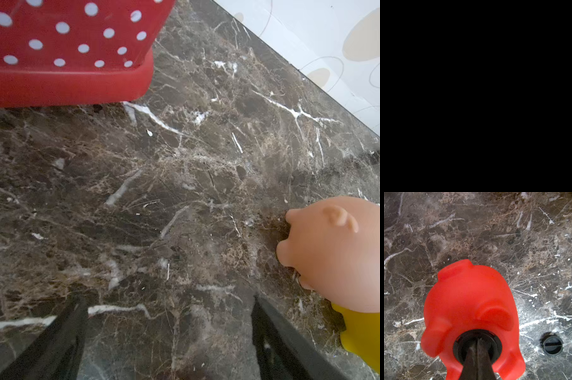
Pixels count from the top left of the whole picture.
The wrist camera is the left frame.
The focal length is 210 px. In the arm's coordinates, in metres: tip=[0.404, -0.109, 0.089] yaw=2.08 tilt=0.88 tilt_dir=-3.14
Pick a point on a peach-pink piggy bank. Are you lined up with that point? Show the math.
Peach-pink piggy bank: pixel (354, 253)
Spot straight below the gripper: (116, 287)
Offset right in the picture ~ 0.195 m
Offset up in the picture ~ 0.022 m
Picture right, in the arm's axes = (cos(yaw), sin(yaw)) = (cos(2.08), sin(2.08)) = (-0.487, 0.873)
Picture up, in the arm's axes = (-sin(yaw), cos(yaw)) = (-0.873, -0.487)
Move = offset right * picture right + offset up * picture up = 0.195 * (-0.487, 0.873) + 0.022 * (-0.873, -0.487) = (-0.114, 0.160) m
New position = tip + move = (0.404, -0.109) + (-0.114, 0.160) = (0.290, 0.051) m
Length of the move = sqrt((-0.114)**2 + 0.160**2) = 0.196 m
Lined up (within 0.02 m)? 0.196 >= 0.02, so no
